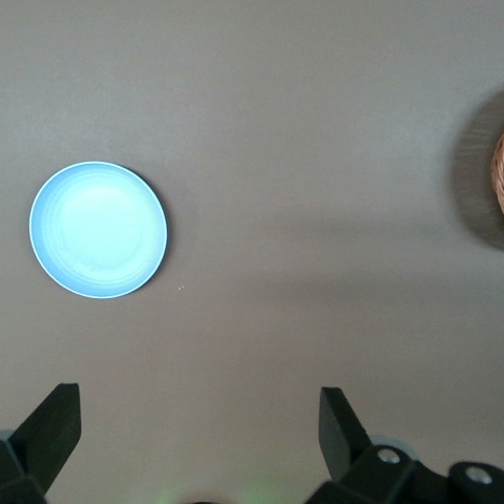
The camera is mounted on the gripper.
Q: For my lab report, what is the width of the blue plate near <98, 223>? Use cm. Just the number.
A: 19.9
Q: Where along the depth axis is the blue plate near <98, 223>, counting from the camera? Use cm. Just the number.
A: 59.9
